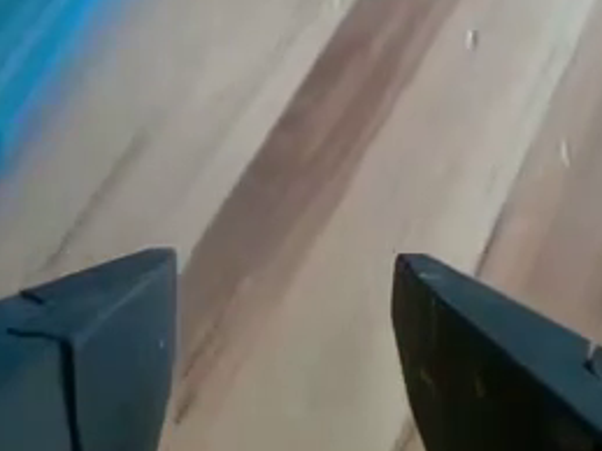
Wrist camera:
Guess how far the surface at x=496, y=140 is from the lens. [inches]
5.8 inches, roughly.

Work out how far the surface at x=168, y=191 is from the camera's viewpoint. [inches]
It's about 4.8 inches away.

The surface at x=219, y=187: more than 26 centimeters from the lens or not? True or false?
False

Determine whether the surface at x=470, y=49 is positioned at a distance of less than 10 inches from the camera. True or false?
True

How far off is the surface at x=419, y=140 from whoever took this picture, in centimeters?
Approximately 14.2 centimeters.

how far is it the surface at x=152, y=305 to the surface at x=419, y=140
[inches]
I'd say 2.8 inches.

